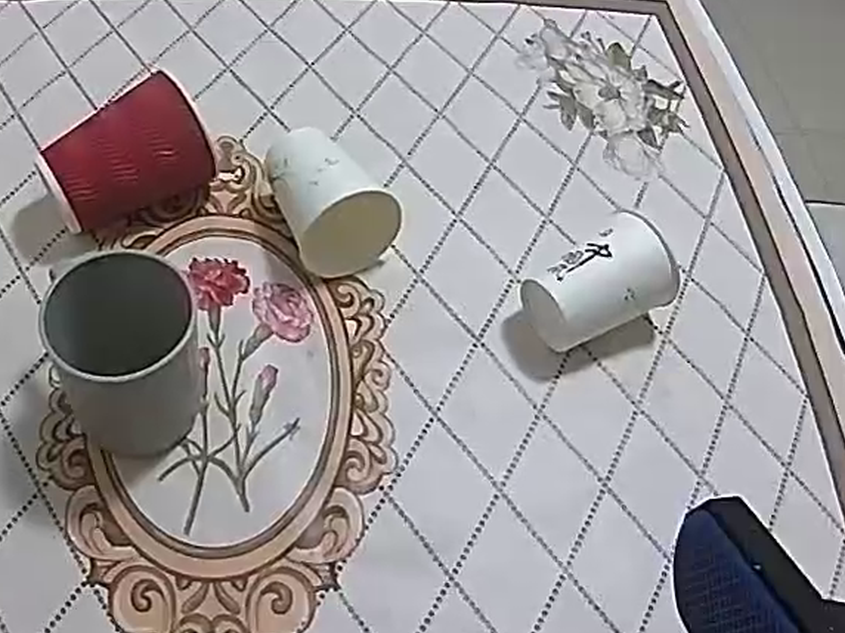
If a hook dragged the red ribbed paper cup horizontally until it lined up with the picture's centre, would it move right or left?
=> right
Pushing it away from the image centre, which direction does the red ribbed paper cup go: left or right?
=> left
